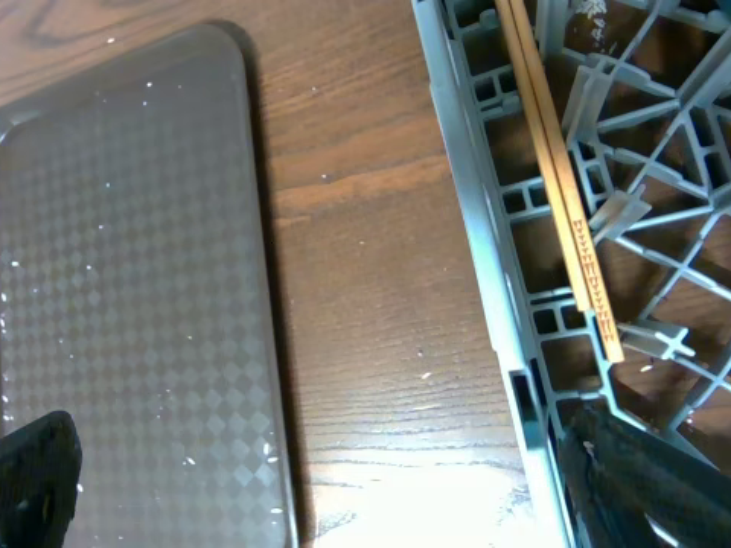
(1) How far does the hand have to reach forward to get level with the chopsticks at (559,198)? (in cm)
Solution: 17.6 centimetres
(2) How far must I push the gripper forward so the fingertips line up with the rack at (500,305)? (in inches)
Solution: 3.8 inches
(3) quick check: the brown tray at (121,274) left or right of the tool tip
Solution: left
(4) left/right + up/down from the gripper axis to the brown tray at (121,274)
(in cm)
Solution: left: 15.6 centimetres, down: 9.5 centimetres
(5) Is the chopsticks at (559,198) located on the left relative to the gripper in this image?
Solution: no
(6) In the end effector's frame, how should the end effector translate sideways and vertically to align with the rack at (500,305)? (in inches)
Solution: right: 2.8 inches, down: 0.8 inches
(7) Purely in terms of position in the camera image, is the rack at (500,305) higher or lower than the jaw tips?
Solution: higher
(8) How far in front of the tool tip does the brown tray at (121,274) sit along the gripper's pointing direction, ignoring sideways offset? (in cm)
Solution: 28.4 centimetres
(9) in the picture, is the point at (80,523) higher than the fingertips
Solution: no
